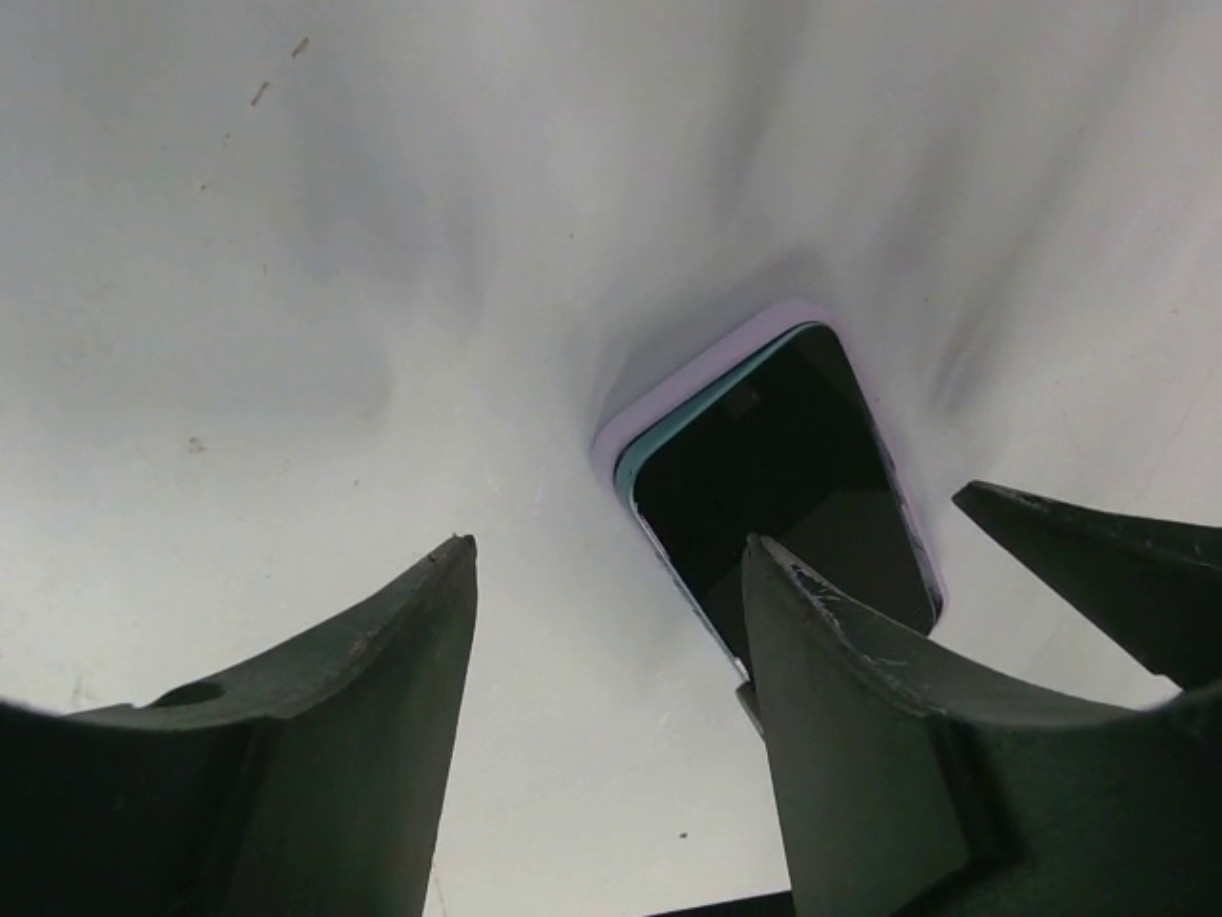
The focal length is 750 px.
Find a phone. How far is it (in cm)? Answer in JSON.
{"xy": [757, 440], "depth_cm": 20.0}
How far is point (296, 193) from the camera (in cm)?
14.4
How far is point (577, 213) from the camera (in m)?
0.16
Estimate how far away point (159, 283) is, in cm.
14.2
